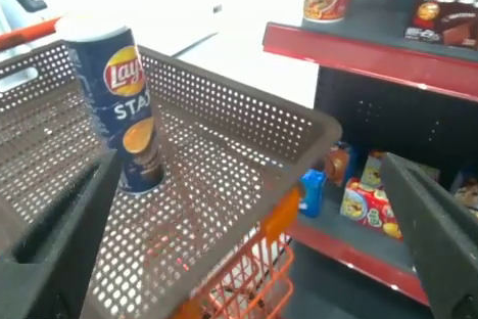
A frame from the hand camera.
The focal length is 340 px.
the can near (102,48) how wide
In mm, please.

58 millimeters, roughly.

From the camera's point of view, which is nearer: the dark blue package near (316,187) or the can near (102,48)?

The can.

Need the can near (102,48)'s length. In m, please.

Around 0.196 meters, longest side.

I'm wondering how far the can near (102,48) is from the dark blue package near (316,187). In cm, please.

It's about 51.9 centimeters.

